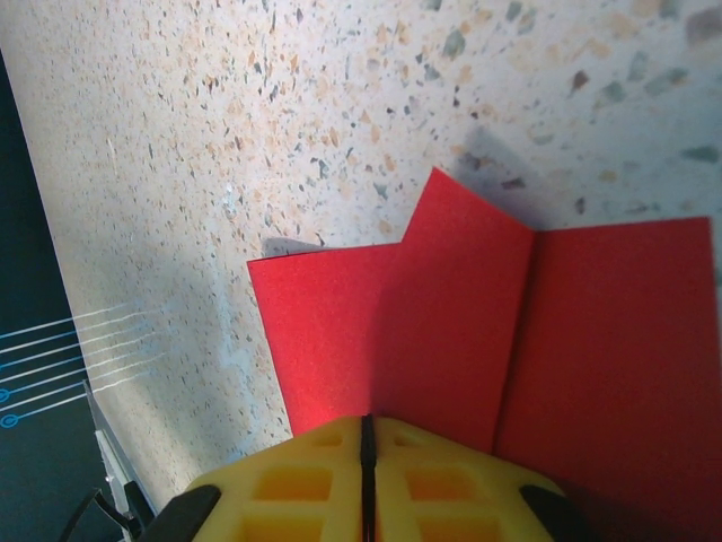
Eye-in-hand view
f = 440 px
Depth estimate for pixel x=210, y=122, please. 123 millimetres
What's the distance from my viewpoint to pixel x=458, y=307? 69 millimetres
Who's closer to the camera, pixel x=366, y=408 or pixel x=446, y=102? pixel x=446, y=102
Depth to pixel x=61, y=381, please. 569 millimetres
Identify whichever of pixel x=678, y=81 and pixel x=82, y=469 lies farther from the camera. pixel x=82, y=469
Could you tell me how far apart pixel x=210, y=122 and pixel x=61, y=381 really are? 594 millimetres
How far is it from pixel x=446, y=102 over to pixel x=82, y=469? 747 millimetres
